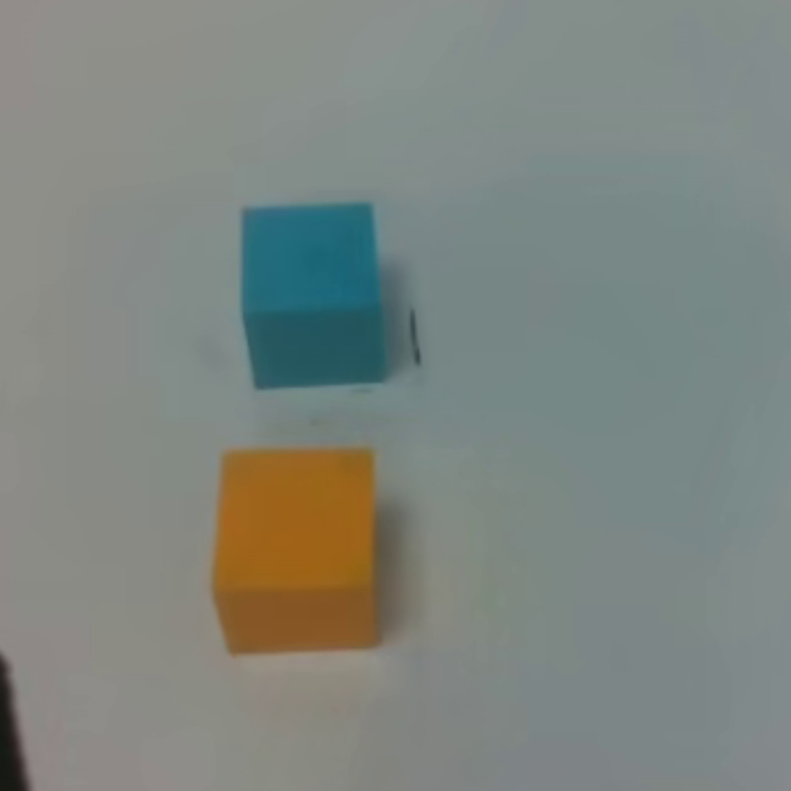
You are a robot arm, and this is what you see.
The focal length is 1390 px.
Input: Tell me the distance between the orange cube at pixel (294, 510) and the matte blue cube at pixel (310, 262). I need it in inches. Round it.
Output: 3 in.
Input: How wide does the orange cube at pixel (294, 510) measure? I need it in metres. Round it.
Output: 0.04 m.
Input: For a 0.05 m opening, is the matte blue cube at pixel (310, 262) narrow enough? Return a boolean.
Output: True
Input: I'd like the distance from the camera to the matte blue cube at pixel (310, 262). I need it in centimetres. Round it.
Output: 41 cm.
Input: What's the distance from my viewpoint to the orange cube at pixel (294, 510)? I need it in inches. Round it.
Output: 14 in.
